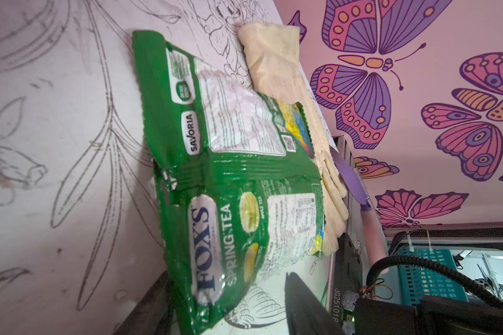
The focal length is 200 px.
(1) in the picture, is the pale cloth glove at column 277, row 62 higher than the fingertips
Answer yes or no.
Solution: yes
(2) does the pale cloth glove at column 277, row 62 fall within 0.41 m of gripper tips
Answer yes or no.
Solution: yes
